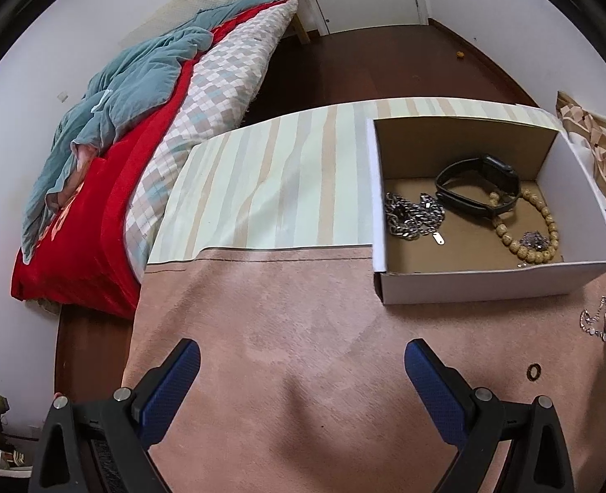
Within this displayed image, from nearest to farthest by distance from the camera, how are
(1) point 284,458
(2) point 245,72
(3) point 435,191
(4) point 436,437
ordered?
1. (4) point 436,437
2. (1) point 284,458
3. (3) point 435,191
4. (2) point 245,72

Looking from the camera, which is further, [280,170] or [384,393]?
[280,170]

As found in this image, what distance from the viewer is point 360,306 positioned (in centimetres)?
18.1

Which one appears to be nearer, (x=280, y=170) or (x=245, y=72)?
(x=280, y=170)

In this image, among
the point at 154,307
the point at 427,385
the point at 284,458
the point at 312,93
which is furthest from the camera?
the point at 312,93

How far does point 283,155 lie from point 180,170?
0.177 meters

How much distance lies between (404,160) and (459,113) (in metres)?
0.141

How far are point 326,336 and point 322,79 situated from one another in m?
1.396

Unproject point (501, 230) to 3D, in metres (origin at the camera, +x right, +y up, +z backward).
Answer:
(0.160, 0.017, -0.159)

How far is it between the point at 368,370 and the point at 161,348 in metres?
0.201

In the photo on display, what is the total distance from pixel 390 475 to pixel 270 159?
0.328 metres

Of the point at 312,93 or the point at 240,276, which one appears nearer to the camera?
the point at 240,276

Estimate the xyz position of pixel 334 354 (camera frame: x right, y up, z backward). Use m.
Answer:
(0.023, -0.078, -0.171)

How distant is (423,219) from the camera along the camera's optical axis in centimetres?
19.1

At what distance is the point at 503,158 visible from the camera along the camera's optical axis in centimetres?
15.9

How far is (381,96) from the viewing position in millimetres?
962

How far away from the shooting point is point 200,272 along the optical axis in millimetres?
232

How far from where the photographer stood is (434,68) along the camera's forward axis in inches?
38.45

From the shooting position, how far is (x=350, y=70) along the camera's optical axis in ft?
3.755

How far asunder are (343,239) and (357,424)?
0.476 ft

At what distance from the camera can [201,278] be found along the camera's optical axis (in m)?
0.230

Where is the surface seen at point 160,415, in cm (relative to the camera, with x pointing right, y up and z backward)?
(-4.9, -5.6, -6.2)

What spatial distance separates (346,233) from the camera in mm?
212
